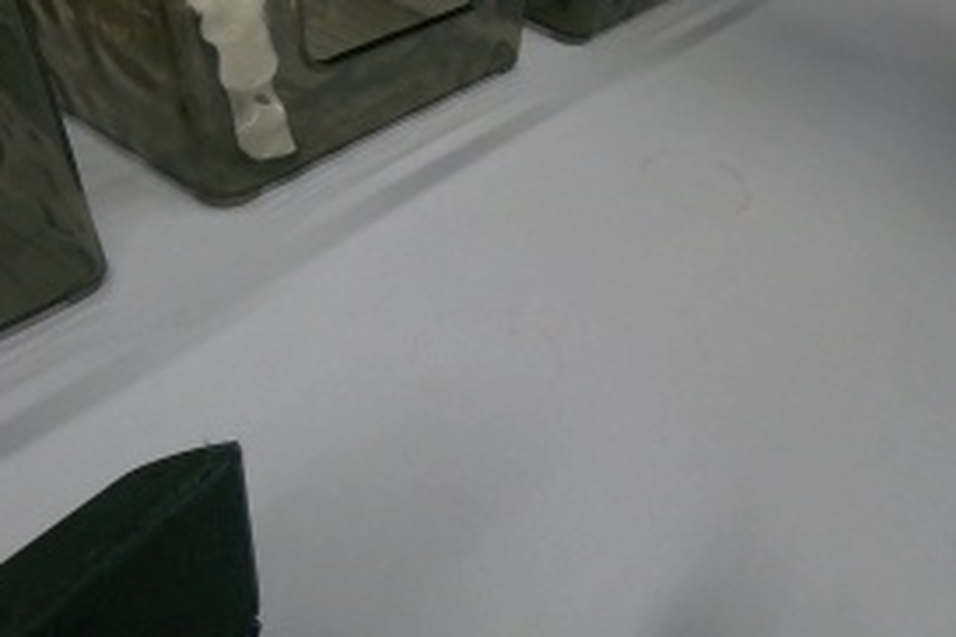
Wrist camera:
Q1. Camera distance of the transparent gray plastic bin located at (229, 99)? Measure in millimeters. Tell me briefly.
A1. 200 mm or so.

